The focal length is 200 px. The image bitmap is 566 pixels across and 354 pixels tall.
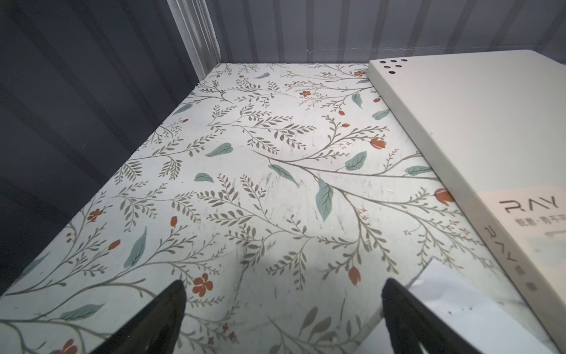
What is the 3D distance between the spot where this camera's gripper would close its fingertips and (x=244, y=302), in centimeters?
5.3

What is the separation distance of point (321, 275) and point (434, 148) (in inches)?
5.81

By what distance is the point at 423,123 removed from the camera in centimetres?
19.6

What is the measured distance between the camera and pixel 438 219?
15.5cm

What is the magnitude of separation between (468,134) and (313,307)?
0.655 ft

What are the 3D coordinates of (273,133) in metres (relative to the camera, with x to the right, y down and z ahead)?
(-0.012, -0.049, 0.238)

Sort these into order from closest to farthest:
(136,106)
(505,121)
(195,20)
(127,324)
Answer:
(127,324), (505,121), (136,106), (195,20)

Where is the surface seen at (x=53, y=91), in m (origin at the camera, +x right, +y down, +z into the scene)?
(-0.241, -0.084, 0.208)

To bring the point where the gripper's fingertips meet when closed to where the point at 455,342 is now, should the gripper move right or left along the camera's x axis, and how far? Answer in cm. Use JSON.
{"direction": "right", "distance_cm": 5.3}

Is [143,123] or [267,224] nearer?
[267,224]

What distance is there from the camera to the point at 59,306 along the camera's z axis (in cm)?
14.4

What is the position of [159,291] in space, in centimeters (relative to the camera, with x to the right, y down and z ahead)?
(-9.0, 7.7, 14.3)

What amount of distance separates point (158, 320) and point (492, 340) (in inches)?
6.56

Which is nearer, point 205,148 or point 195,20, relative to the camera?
point 205,148

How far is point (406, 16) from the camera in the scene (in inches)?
12.08

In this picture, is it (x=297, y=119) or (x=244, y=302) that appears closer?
(x=244, y=302)

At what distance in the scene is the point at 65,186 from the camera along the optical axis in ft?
0.732

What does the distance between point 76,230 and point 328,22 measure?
1.393 ft

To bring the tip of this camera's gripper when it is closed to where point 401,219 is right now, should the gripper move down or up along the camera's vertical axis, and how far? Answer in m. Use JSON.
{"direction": "up", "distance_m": 0.019}

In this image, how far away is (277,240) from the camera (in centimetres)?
15.7

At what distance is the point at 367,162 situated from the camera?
197 mm

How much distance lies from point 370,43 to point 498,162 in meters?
0.275

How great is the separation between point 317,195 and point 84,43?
1.012 ft

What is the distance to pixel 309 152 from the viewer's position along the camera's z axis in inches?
8.38

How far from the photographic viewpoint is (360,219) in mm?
161

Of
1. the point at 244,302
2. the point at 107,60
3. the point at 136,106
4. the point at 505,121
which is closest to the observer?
the point at 244,302

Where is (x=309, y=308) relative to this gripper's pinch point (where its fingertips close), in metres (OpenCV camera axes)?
(0.017, 0.027, 0.032)
